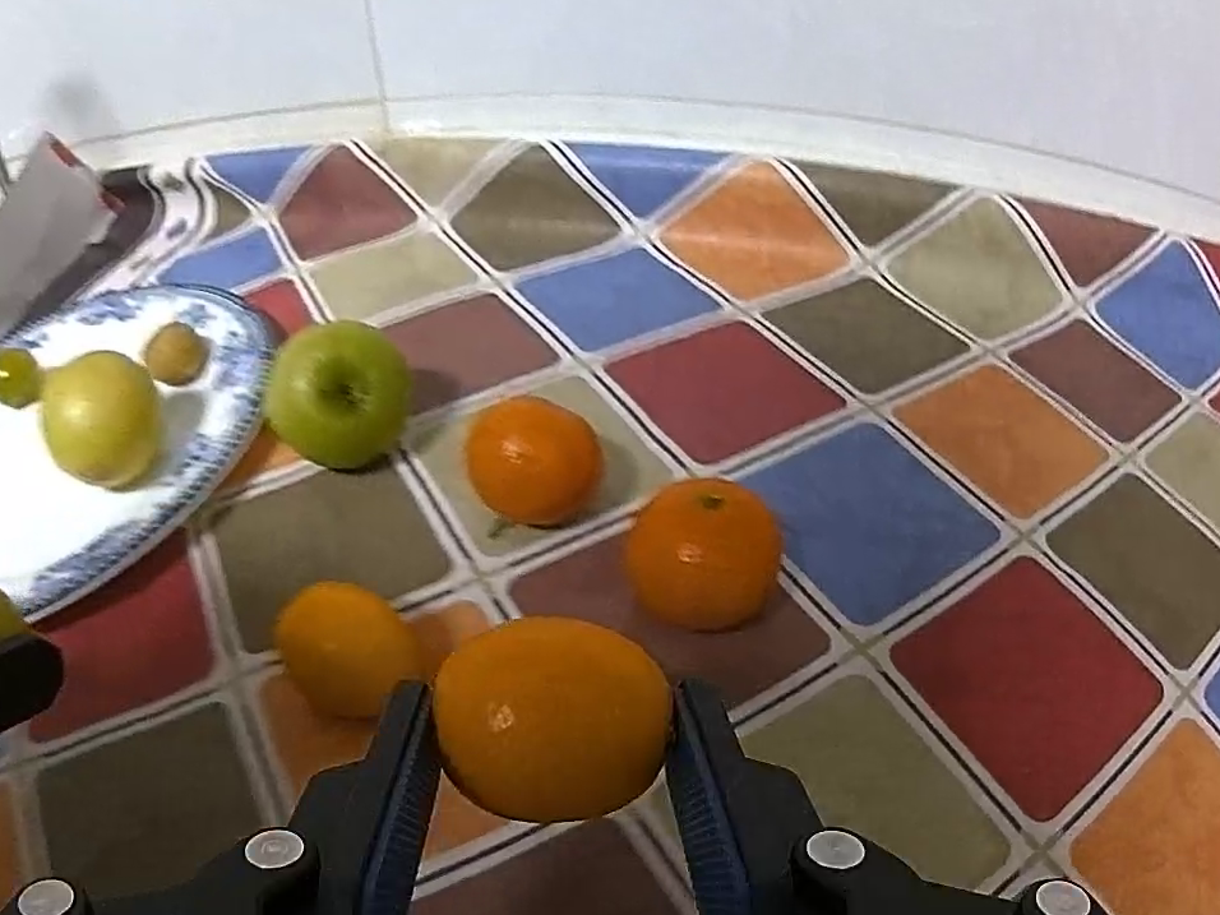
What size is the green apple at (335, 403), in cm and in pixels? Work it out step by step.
Physical span ≈ 4.8 cm
Opposite edges: (312, 462), (367, 325)
Span in pixels = √((367 - 312)² + (462 - 325)²) = 148 px
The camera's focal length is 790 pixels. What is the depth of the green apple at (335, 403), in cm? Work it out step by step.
Distance from the camera = focal length × physical span / span in pixels = 790 × 4.8 / 148 = 25.6 cm
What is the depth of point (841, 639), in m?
0.20
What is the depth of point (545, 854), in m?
0.17
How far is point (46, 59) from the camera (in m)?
0.40
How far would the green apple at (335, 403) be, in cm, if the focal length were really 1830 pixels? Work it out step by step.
Distance from the camera = focal length × physical span / span in pixels = 1830 × 4.8 / 148 = 59.4 cm
